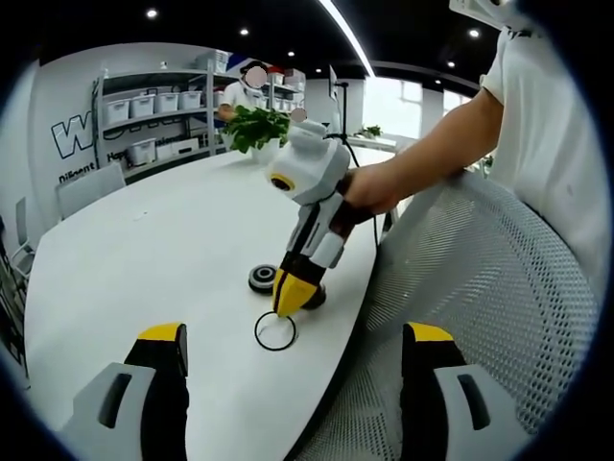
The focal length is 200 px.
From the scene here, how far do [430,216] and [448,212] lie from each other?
1.60 inches

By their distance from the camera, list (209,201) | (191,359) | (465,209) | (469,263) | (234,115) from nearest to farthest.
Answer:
(469,263) → (191,359) → (465,209) → (209,201) → (234,115)

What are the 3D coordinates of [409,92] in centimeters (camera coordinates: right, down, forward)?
(282.6, -374.5, 383.7)

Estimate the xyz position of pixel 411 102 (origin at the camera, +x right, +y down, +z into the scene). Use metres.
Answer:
(2.867, -3.480, 3.941)

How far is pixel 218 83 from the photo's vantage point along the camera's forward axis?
2275 mm

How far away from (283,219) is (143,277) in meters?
0.301

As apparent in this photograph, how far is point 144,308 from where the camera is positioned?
7.91 inches

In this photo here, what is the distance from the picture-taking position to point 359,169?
8.39 inches

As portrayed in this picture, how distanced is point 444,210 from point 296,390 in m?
0.272

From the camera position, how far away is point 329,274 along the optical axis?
28.7cm

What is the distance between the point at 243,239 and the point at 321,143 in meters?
0.240

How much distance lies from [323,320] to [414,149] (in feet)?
0.770

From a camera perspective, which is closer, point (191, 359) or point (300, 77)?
point (191, 359)

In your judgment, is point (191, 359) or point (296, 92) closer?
point (191, 359)

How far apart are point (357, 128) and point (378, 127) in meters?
1.022

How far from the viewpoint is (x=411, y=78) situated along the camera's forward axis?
11.760 ft

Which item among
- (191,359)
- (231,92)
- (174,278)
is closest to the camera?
(191,359)

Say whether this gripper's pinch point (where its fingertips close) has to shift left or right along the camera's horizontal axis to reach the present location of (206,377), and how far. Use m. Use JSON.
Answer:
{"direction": "left", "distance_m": 0.096}

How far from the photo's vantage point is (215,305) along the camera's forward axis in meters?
0.226

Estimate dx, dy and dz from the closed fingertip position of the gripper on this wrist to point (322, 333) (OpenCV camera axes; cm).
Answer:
(1.9, 4.9, 8.6)

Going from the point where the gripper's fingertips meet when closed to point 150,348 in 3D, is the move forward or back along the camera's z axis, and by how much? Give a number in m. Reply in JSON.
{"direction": "back", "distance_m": 0.056}

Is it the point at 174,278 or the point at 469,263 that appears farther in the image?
the point at 174,278

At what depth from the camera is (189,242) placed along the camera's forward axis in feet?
1.129

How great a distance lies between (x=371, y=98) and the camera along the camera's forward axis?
14.213 ft

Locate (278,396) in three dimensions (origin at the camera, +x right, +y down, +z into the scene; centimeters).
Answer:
(-2.1, 14.4, 13.8)

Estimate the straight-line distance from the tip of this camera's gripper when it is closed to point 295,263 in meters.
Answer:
0.086

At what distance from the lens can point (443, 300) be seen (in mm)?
142
